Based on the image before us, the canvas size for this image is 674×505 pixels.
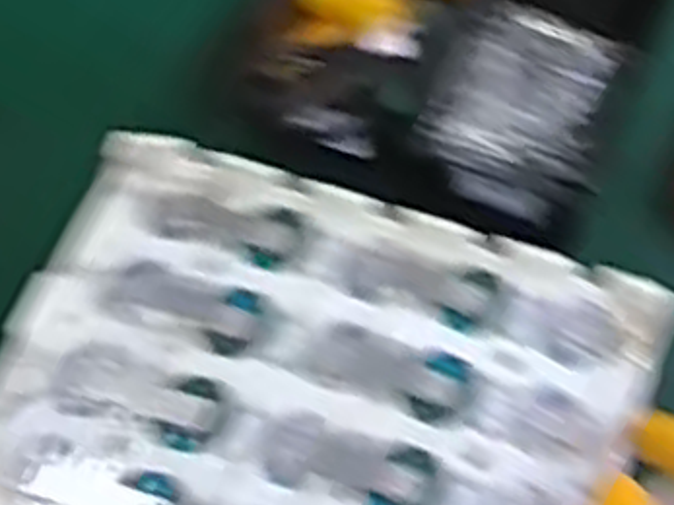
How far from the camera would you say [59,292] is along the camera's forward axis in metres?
0.54

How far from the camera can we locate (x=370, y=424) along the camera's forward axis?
0.51 metres

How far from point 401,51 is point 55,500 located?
1.266 feet

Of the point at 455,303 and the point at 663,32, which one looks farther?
the point at 663,32

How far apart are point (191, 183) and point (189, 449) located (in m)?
0.12

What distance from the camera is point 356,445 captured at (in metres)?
0.50

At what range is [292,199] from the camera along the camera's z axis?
559 millimetres

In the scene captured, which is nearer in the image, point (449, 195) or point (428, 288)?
point (428, 288)

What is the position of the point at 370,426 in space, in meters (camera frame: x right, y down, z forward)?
(0.013, 0.067, 0.506)

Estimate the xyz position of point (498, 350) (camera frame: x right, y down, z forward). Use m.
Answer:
(0.065, 0.040, 0.529)

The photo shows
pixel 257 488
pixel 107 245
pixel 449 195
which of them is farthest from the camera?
pixel 449 195

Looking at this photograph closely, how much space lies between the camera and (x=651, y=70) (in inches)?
31.02

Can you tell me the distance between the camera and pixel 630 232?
76.7cm

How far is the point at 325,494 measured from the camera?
493 mm

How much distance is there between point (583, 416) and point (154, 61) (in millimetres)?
519

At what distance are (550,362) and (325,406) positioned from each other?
0.310ft

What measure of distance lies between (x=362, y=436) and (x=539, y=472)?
69 millimetres

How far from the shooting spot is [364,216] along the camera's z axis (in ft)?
1.81

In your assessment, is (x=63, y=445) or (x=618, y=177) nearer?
(x=63, y=445)

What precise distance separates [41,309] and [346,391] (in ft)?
0.41

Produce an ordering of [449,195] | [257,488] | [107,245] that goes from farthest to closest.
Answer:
[449,195] > [107,245] > [257,488]

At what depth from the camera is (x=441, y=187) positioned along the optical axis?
0.72 m

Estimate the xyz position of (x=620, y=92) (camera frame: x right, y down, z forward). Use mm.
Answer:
(172, -97, 798)
